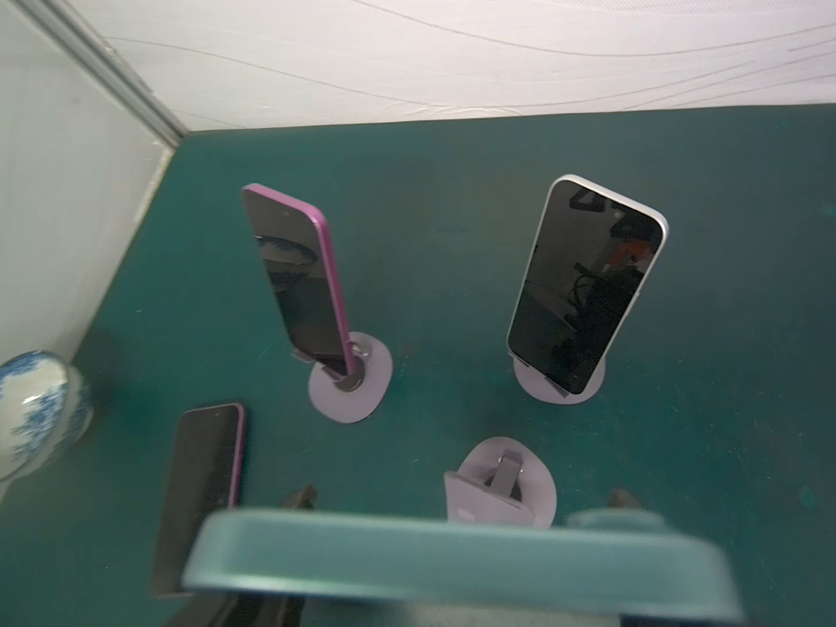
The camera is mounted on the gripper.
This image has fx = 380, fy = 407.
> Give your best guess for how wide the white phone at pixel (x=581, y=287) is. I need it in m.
Probably around 0.068 m.
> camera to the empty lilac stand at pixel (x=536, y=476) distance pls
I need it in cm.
The camera is 32.6 cm from the empty lilac stand at pixel (x=536, y=476).
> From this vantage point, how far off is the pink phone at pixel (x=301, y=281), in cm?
Close to 26.6 cm.
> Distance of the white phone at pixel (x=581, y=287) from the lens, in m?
Roughly 0.249 m.
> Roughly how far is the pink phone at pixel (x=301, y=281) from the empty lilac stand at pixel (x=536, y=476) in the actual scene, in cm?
~24.0 cm
